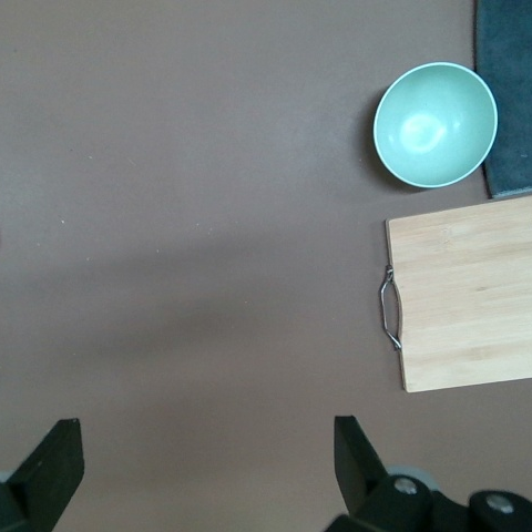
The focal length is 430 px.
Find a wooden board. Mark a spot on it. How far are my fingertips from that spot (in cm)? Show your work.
Where the fingertips would meet: at (209, 423), depth ≈ 16.4 cm
Wooden board: at (494, 293), depth ≈ 54.0 cm
Ahead = object depth − fingertip depth = 54.0 − 16.4 = 37.6 cm
Right of the fingertips ≈ 33.7 cm
Down from the fingertips ≈ -2.8 cm
Distance = √(ahead² + right² + down²) = √(37.6² + 33.7² + (-2.8)²) = 50.6 cm
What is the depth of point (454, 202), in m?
0.535
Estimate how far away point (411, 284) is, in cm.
54.6
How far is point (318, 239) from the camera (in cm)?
55.5
